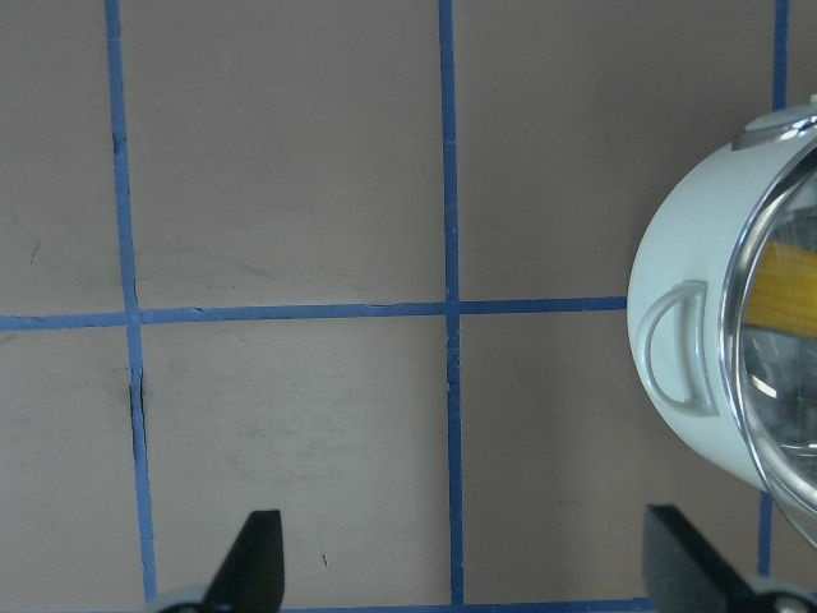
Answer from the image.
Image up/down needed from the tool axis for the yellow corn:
up
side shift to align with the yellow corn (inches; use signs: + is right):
8.2
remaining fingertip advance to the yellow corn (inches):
7.7
